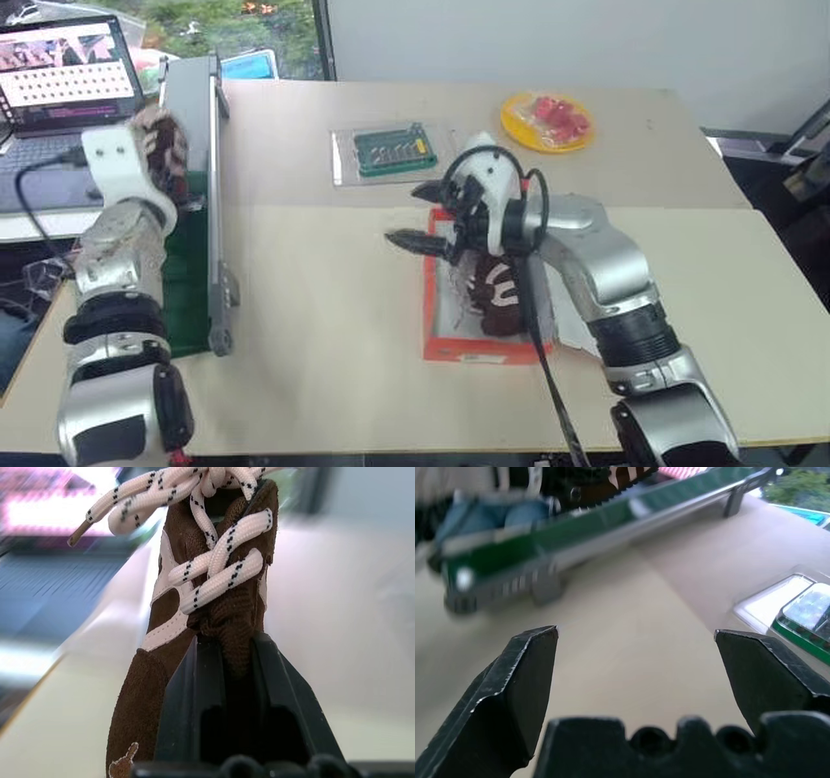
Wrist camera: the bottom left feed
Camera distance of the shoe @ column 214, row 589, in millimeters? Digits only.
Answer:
74
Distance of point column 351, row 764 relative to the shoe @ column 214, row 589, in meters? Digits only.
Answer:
0.052
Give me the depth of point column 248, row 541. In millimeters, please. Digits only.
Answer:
78
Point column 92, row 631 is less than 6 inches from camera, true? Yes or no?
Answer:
No
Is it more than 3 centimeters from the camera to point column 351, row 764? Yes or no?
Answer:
Yes
